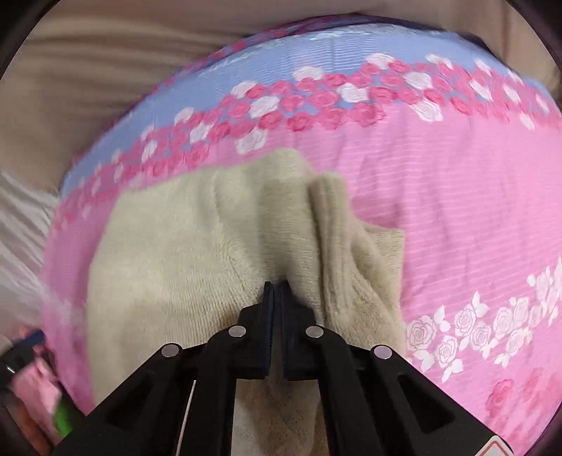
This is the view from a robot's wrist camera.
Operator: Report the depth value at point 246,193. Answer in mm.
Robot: 144
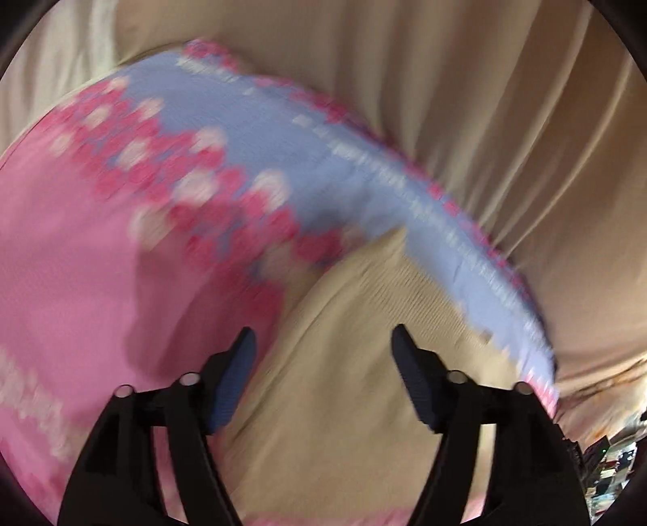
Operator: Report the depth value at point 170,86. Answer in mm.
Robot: 247
